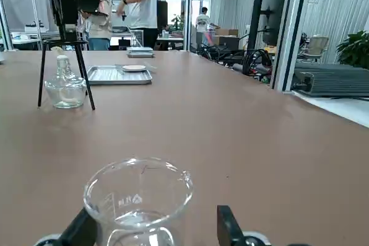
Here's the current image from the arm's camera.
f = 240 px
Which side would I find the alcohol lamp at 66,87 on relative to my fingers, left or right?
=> left
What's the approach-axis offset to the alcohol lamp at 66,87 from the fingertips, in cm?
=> approx. 31.3 centimeters
